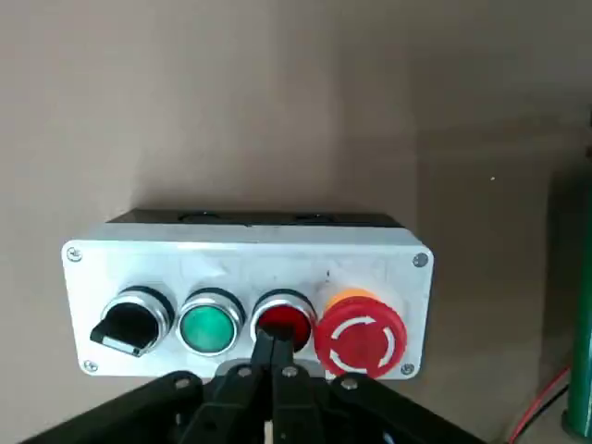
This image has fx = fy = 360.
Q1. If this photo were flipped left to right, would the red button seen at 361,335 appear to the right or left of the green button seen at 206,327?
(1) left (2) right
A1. 1

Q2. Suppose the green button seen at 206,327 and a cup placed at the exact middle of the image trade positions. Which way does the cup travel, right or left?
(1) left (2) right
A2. 1

